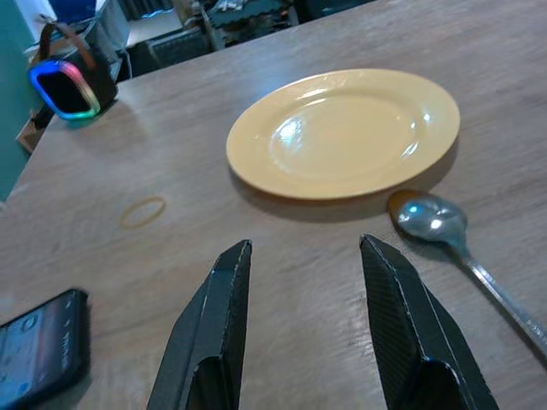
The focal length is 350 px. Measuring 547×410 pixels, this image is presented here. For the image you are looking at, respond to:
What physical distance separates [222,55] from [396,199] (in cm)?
45.5

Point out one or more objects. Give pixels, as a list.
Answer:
- rubber band [141, 212]

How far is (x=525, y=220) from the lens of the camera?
0.705ft

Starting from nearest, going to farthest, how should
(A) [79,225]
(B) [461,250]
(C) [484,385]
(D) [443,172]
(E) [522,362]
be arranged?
(C) [484,385] < (E) [522,362] < (B) [461,250] < (D) [443,172] < (A) [79,225]

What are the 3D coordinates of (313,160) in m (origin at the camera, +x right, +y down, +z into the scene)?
(0.033, -0.038, 0.311)

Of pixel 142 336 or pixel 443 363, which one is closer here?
pixel 443 363

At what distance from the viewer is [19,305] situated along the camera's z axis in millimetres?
274

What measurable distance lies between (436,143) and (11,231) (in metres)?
0.414

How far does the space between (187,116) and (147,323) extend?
29.6 centimetres

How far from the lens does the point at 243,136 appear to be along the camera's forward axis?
351 millimetres

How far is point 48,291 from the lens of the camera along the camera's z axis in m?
0.278

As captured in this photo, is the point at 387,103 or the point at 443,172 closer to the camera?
the point at 443,172

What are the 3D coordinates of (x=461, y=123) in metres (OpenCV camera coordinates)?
(0.161, -0.068, 0.301)

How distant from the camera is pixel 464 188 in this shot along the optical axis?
246 millimetres

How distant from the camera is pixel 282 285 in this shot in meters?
0.225

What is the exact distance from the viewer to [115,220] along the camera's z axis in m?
0.326

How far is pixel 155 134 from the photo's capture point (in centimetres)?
43.7

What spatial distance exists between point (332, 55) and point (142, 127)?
0.906 ft
